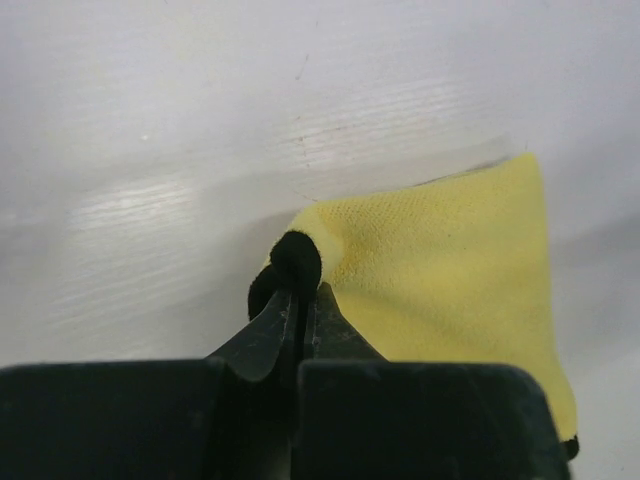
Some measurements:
camera range gap point <405, 19> over point <207, 457>: 13.4 cm.
camera range gap point <592, 325> over point <373, 138>: 4.2 cm.
viewer distance to point <439, 73>: 17.6 cm.
